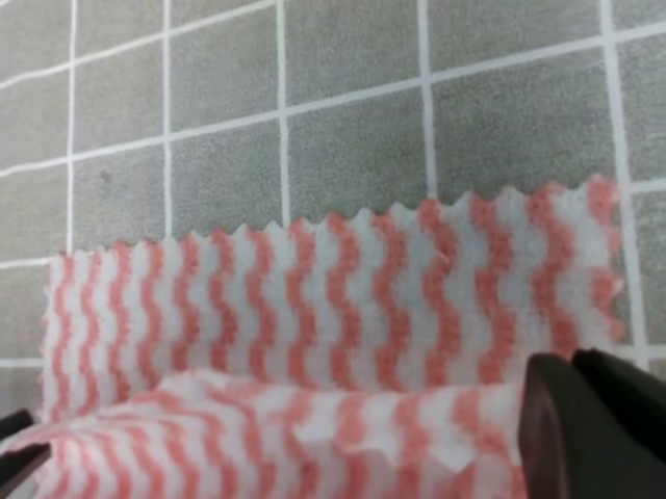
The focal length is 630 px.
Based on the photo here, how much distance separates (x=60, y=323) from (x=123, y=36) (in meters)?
0.111

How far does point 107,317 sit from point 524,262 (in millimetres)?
146

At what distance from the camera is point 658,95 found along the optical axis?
154 mm

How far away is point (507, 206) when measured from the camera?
16.7cm

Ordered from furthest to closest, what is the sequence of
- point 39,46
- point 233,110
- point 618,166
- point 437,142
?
point 39,46, point 233,110, point 437,142, point 618,166

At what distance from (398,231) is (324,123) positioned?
0.142 feet

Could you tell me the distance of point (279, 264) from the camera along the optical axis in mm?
198

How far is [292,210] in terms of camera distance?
0.199m

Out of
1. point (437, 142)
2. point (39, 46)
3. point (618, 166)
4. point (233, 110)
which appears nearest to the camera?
point (618, 166)

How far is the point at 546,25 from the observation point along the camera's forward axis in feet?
0.552

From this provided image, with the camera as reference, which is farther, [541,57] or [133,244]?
[133,244]

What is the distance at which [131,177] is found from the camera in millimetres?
232

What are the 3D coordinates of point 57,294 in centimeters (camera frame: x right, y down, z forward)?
(-10.0, 1.0, 24.2)

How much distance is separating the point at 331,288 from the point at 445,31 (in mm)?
80

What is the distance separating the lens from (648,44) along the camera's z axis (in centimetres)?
15.6

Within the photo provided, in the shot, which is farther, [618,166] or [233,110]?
[233,110]

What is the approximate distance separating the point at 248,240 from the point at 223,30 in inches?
2.94

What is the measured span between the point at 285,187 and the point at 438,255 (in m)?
0.056

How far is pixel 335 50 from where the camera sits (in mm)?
197

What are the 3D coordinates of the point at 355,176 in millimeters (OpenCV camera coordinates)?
(10, -28, 190)

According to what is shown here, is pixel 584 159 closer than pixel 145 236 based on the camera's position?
Yes

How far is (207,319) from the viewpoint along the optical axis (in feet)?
0.683

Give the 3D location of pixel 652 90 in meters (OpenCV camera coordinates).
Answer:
(0.080, -0.043, 0.155)
